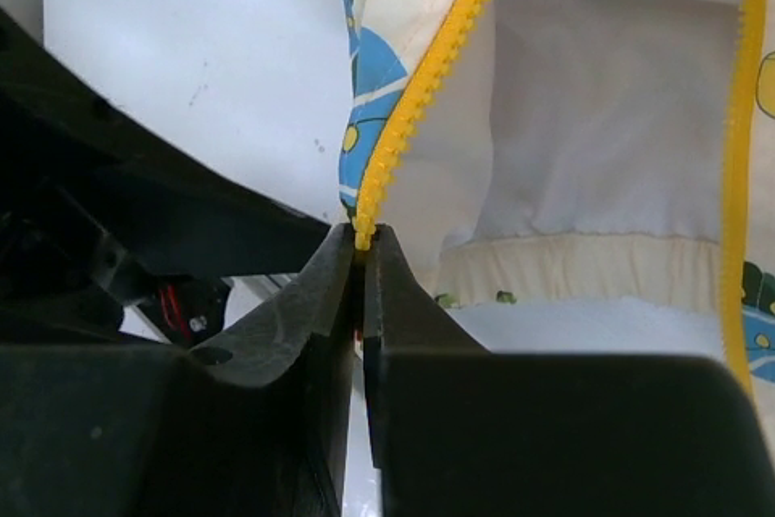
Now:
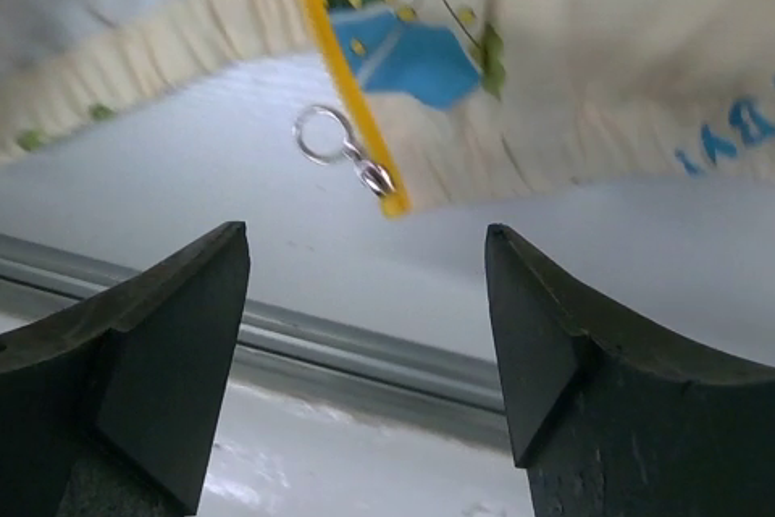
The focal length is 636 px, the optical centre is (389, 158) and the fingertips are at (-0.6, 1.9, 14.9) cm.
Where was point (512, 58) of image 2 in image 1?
out of view
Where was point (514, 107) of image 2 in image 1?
out of view
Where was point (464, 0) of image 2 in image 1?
out of view
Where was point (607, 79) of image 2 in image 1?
out of view
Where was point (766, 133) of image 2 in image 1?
out of view
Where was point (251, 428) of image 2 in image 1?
out of view
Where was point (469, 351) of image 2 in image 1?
out of view
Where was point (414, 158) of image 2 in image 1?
out of view
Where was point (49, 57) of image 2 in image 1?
[476, 242]
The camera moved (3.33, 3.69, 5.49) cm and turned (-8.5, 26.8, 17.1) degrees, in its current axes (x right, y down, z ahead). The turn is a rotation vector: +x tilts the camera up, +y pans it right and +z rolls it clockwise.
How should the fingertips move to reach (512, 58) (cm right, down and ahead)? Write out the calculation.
In image 1: out of view, so can't triangulate
Estimated depth ≈ 18.3 cm
Right of the camera = (x − centre x) × depth / focal length = (512 − 389) × 18.3 / 636 = 3.5 cm
Down from the camera = (y − centre y) × depth / focal length = (58 − 158) × 18.3 / 636 = -2.9 cm
Offset = (right, down, depth) − fingertips = (3.5, -2.9, 18.3) − (-0.6, 1.9, 14.9) = (4.1, -4.8, 3.4) cm
Would the fingertips close on that exact spot? no
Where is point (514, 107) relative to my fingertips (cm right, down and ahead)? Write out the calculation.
In image 1: out of view, so can't triangulate
Estimated depth ≈ 19.3 cm
Right of the camera = (x − centre x) × depth / focal length = (514 − 389) × 19.3 / 636 = 3.8 cm
Down from the camera = (y − centre y) × depth / focal length = (107 − 158) × 19.3 / 636 = -1.5 cm
Offset = (right, down, depth) − fingertips = (3.8, -1.5, 19.3) − (-0.6, 1.9, 14.9) = (4.4, -3.4, 4.4) cm
Would the fingertips close on that exact spot? no
